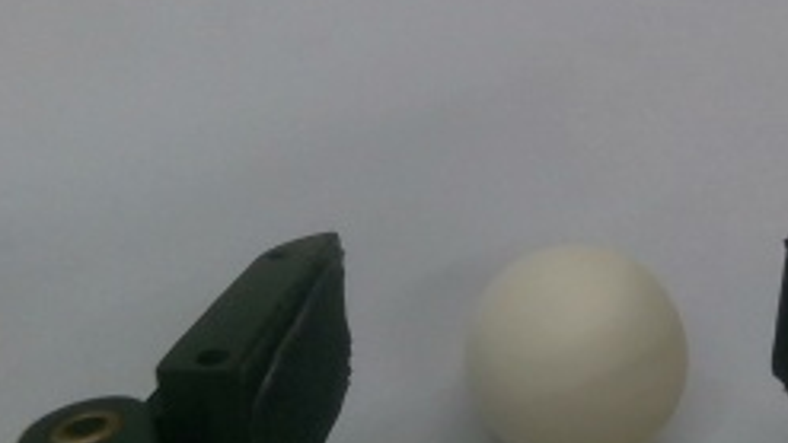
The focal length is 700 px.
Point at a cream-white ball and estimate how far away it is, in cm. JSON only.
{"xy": [579, 352], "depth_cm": 11.2}
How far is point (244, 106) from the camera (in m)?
0.18
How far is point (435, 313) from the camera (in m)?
0.15
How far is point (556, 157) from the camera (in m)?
0.18
